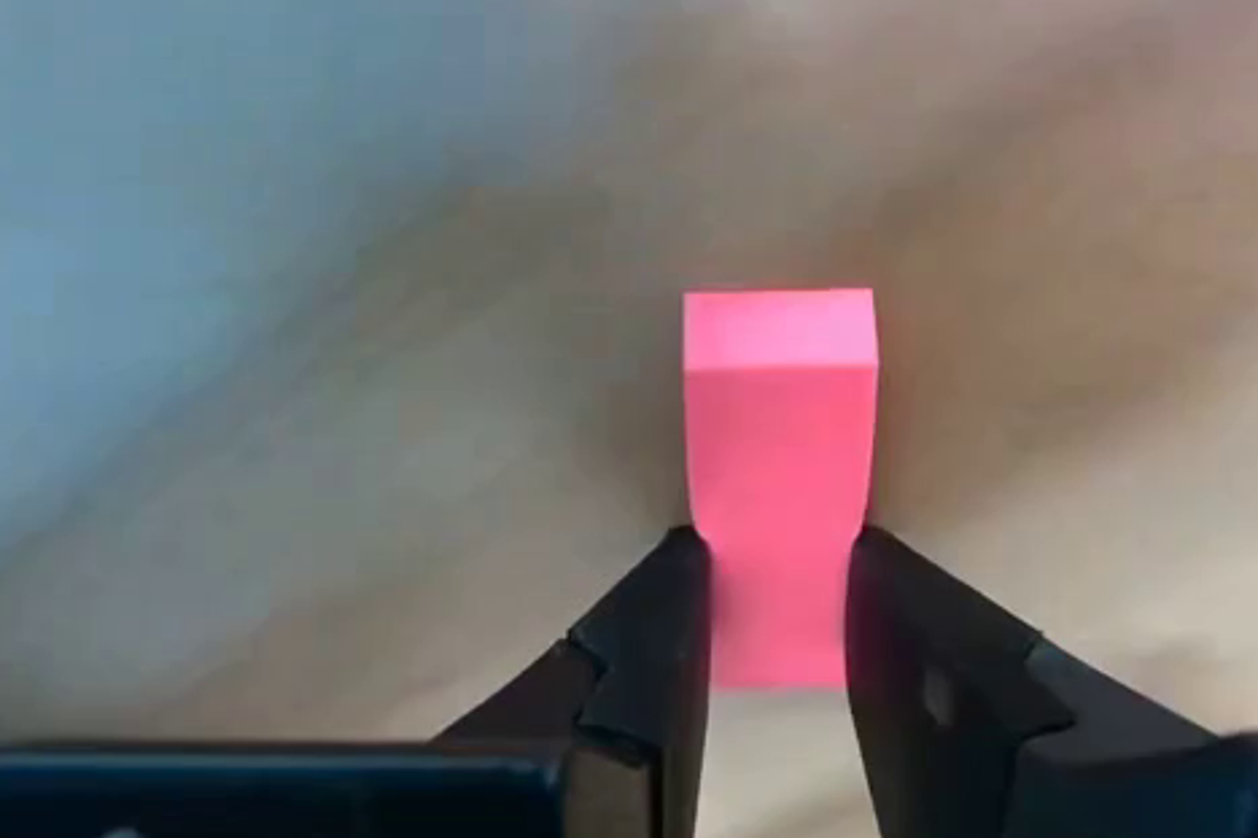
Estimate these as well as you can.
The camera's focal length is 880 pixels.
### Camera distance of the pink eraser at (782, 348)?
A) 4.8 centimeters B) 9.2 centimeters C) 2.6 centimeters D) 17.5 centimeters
B

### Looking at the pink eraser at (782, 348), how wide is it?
2.0 centimeters

